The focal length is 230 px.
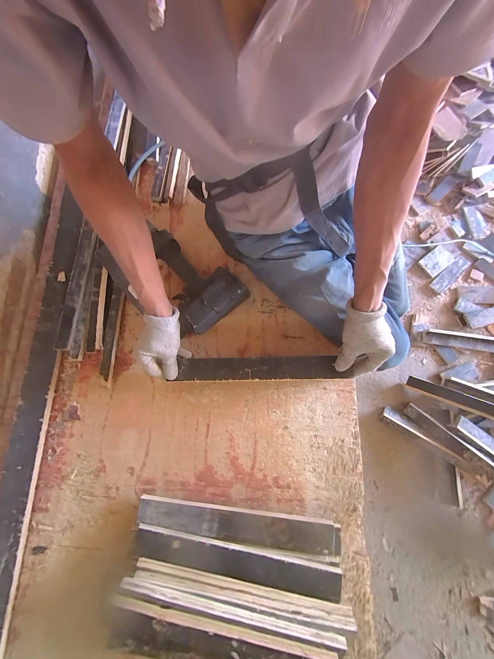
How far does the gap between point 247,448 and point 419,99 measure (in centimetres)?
59.4

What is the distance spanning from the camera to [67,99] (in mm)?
196

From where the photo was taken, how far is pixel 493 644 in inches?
32.72

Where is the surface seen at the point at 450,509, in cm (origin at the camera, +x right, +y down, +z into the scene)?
(86.4, 76.6, 98.5)

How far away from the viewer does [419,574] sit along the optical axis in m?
0.93

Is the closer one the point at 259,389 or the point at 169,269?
the point at 259,389

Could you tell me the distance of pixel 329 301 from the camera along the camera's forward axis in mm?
471

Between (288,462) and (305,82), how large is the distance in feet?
1.86

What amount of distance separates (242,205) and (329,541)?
62.5 cm

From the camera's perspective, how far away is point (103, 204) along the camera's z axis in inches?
13.01

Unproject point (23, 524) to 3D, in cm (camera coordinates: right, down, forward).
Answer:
(-44.0, 38.3, 45.6)

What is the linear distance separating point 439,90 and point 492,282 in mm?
1451

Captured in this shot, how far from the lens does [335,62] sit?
0.19 metres

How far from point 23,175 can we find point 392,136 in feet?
2.86

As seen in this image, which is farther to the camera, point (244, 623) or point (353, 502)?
point (353, 502)

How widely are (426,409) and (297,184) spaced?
1.19 m

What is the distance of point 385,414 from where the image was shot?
107.4 cm

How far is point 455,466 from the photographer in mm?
959

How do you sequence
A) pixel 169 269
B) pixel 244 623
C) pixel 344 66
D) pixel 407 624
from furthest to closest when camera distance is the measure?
pixel 407 624 → pixel 169 269 → pixel 244 623 → pixel 344 66

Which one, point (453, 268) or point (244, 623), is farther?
point (453, 268)

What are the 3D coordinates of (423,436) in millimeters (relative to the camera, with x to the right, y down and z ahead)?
(751, 457, 990)

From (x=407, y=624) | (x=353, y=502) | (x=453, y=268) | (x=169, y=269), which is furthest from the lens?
(x=453, y=268)

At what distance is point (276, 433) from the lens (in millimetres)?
497
